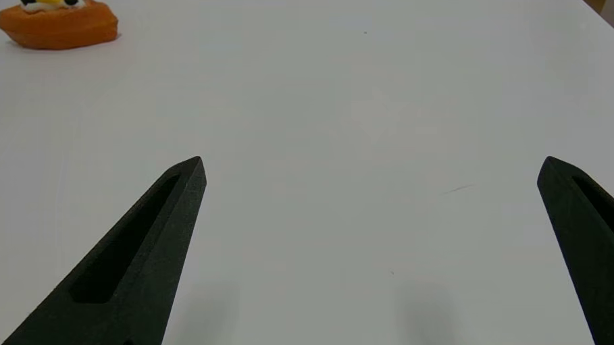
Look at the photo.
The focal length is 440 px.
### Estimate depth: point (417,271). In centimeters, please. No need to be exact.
about 24cm

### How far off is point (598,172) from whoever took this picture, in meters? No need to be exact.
about 0.30m

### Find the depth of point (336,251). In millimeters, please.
about 251mm

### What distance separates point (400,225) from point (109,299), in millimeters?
about 203mm

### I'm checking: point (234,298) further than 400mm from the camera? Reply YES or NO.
NO

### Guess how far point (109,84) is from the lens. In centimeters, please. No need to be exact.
about 40cm

